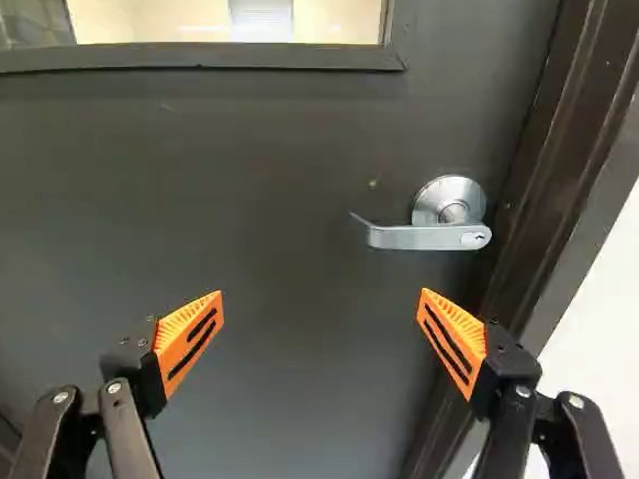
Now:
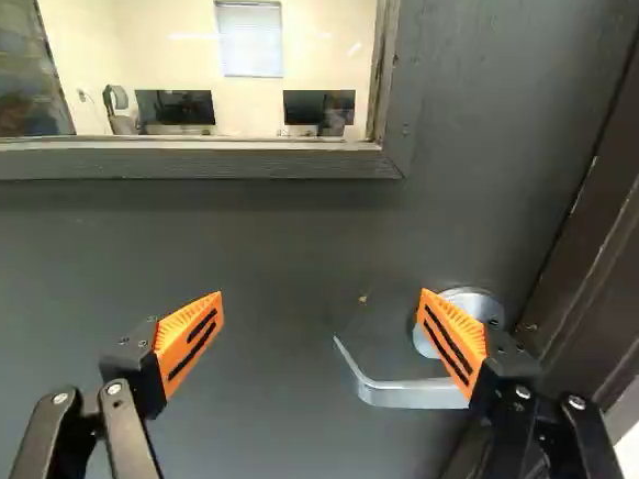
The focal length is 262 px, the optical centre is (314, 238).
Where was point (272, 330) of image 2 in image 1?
[299, 212]
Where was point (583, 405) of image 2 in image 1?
on the gripper
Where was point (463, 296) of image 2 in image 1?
[451, 178]
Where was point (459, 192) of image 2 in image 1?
[447, 86]
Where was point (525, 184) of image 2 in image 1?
[498, 79]
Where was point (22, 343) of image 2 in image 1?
[98, 224]
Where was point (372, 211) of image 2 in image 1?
[381, 102]
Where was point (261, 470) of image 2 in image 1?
[282, 360]
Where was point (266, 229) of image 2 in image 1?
[299, 117]
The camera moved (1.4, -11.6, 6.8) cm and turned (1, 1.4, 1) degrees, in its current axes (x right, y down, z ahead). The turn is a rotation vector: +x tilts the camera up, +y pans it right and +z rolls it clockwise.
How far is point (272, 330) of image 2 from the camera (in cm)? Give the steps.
Same point in image 1: (299, 212)
Lens distortion: small
Corrected for the turn = (299, 212) rotated by (-1, -1.4, -1) degrees = (292, 217)
Parallax in y = 217 - 330 = -113 px
Pixels from centre = 217 - 238 = -21 px
Depth = (focal length * move down - pixels from centre * move ahead) / parallax = (262 * (-11.6) - (-21) * 6.8) / (-113) = (-3039.2 - (-142.8)) / (-113) = -2896.4 / (-113) = 25.6 cm
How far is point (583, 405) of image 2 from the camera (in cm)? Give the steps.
Same point in image 1: it moves with the camera, so can't triangulate
Depth by eye ~ 9.5 cm
